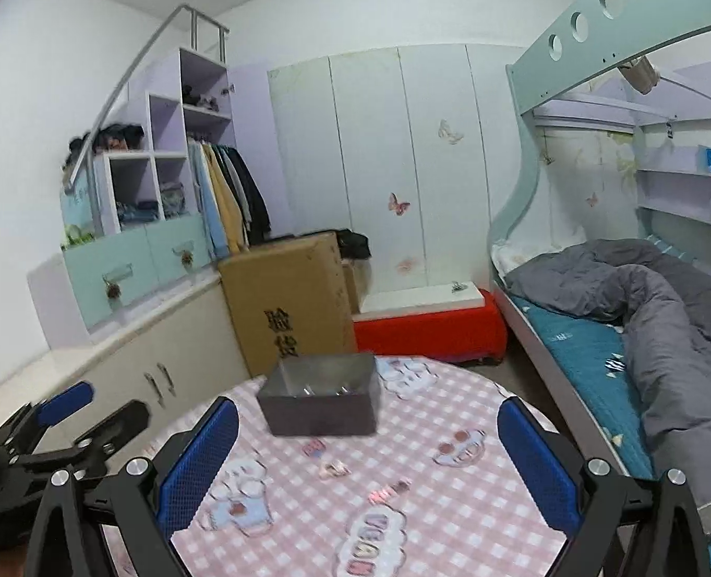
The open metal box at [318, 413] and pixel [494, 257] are 1.57 metres apart.
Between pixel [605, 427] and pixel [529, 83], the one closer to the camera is pixel [605, 427].
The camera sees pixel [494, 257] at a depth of 1.67 metres.
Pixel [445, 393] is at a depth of 0.41 metres.
